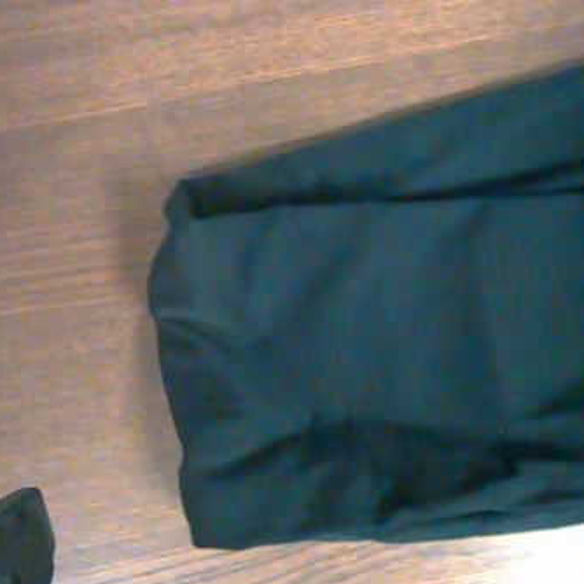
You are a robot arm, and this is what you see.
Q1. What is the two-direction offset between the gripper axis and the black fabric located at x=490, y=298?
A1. 81 mm right, then 46 mm down

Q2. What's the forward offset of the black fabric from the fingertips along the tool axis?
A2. About 192 mm

